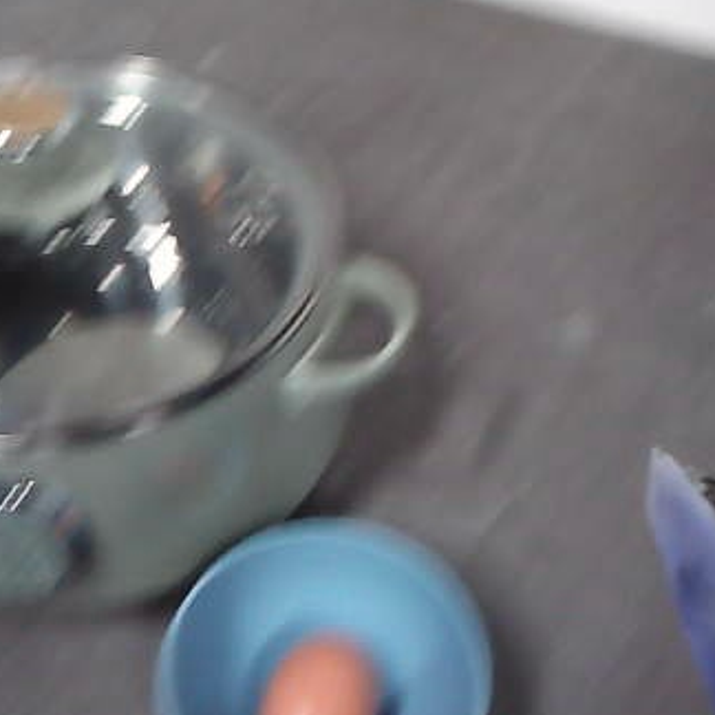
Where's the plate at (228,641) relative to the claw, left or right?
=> That's left.
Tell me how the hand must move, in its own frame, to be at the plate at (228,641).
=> You'd move 3.7 centimetres left, 20.4 centimetres down and 21.4 centimetres forward.
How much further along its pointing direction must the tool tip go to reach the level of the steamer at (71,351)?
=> 36.6 centimetres or so.
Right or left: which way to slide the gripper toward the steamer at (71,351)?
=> My answer: left.
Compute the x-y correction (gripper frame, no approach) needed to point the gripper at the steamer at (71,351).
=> Shift 13.0 centimetres left and 14.2 centimetres down.
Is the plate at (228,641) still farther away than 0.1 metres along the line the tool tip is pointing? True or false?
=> true
